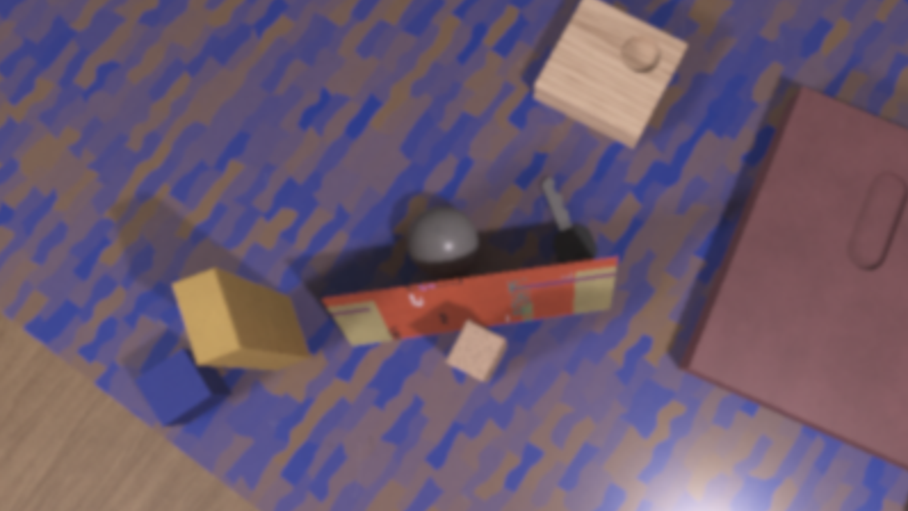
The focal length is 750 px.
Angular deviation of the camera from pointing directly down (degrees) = 11
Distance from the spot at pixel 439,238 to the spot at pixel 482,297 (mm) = 39
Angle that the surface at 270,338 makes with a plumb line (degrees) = 0
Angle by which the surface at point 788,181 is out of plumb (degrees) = 90
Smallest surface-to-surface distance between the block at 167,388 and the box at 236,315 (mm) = 29
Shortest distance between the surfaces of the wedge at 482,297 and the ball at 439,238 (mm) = 9
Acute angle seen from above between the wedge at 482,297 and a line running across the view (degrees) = 7
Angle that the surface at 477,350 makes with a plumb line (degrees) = 90
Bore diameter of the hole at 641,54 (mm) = 24
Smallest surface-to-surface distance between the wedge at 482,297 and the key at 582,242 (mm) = 6
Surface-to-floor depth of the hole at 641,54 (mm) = 7
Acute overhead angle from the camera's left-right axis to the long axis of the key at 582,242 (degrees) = 70
